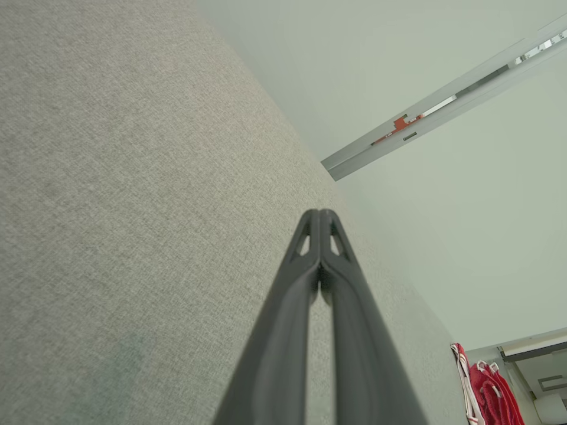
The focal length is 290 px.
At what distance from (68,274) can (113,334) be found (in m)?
0.037

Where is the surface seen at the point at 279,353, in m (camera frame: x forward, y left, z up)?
(0.057, 0.001, -0.028)

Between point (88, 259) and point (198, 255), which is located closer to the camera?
point (88, 259)

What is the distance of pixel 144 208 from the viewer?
191 millimetres

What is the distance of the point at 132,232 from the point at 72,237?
0.030 m

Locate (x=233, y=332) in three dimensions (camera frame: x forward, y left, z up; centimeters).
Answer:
(20.1, 3.4, -8.1)

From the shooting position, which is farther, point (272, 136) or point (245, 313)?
point (272, 136)

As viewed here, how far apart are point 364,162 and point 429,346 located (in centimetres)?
47.4

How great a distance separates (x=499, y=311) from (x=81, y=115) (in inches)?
50.38

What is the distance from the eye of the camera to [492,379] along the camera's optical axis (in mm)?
525

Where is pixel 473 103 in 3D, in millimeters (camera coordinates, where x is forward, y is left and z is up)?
(618, -444, 255)

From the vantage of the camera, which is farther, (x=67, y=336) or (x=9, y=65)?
(x=9, y=65)

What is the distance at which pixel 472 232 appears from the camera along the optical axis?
81.2 cm

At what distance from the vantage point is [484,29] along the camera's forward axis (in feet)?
1.739

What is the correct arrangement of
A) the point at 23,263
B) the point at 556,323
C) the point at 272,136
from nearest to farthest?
1. the point at 23,263
2. the point at 272,136
3. the point at 556,323

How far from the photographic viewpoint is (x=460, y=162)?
2.300 feet

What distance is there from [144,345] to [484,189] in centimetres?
85.1

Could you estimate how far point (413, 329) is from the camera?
438mm

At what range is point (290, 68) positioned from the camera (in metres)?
0.674

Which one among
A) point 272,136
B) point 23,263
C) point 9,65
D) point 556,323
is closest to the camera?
point 23,263

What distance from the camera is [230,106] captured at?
314 mm

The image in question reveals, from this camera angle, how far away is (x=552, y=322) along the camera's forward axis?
0.950 metres

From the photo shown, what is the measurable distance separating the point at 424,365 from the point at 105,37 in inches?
21.33
